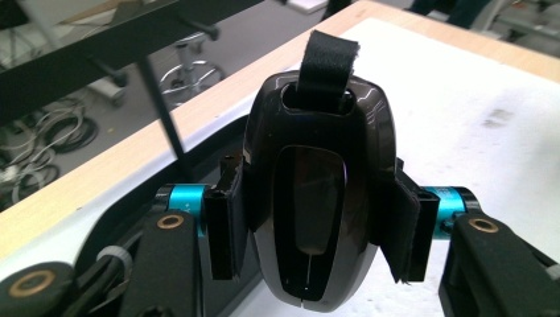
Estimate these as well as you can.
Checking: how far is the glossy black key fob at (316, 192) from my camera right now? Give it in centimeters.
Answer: Roughly 8 cm from the viewpoint.
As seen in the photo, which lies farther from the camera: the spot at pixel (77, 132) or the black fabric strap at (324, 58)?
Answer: The spot at pixel (77, 132).
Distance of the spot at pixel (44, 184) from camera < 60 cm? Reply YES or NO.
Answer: NO.
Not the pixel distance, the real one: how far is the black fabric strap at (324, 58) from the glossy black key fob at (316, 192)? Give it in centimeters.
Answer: My estimate is 4 cm.
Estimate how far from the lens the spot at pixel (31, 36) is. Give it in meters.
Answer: Its depth is about 1.78 m.
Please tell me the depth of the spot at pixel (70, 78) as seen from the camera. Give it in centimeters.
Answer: It's roughly 17 cm from the lens.
